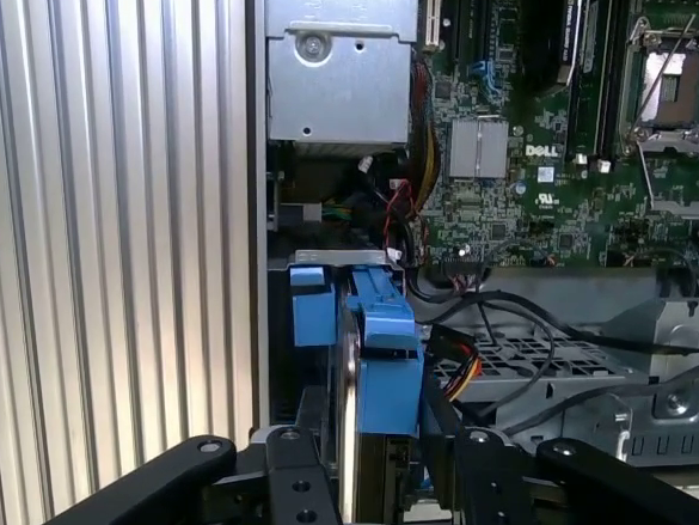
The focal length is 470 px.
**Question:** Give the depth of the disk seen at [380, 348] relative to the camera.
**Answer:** Around 15.6 cm.

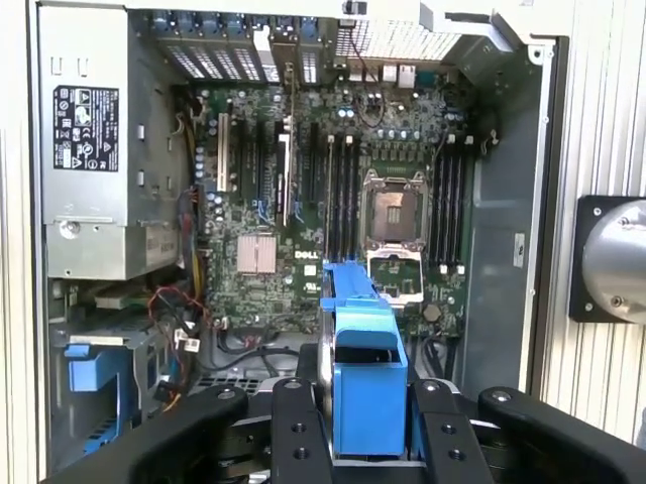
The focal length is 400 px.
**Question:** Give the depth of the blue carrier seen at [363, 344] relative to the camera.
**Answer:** Around 11.4 cm.

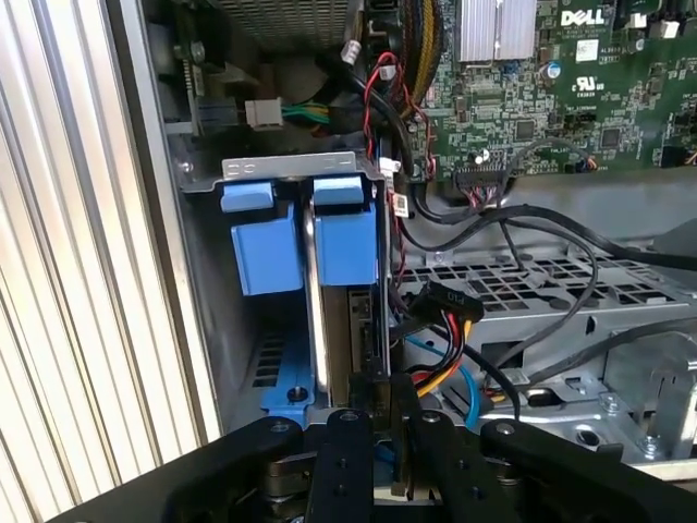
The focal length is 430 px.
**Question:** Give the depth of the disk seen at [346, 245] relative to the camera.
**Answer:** Around 15.3 cm.

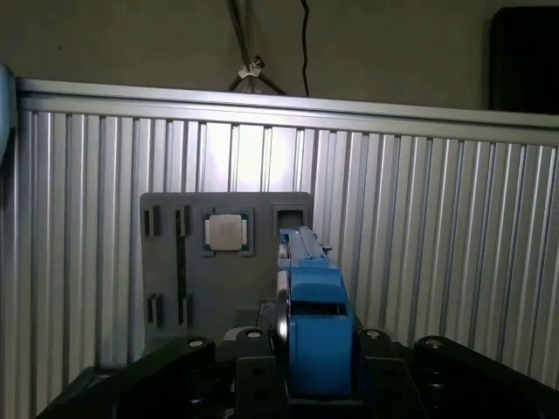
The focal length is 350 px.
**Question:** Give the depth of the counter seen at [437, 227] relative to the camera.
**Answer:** Around 43.4 cm.

